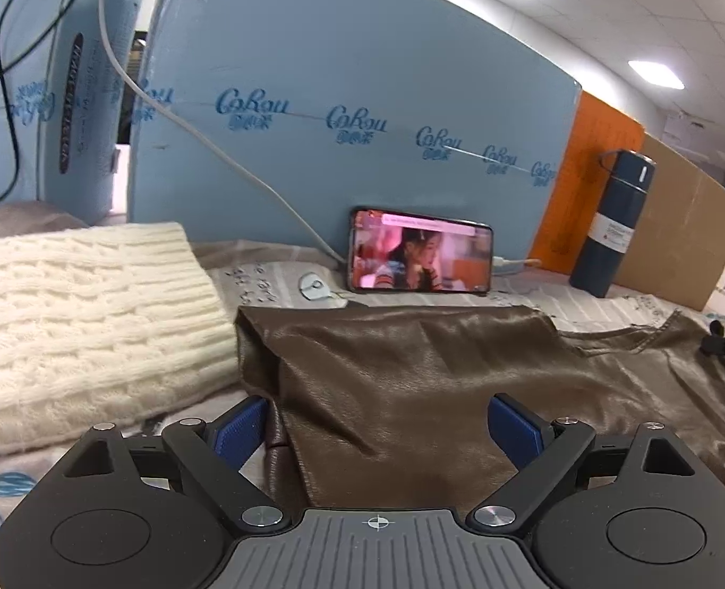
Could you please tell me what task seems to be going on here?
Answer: The gripper seems to be handling a brown garment, perhaps to fold or arrange it.
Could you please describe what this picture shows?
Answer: A black gripper with blue pads faces a brown leather-like garment spread on a patterned cloth, with a cream knitted item on the left and a lit smartphone, a dark bottle and large boxes or panels behind it.
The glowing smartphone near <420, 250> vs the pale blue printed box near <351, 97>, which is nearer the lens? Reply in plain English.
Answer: I'd say the pale blue printed box.
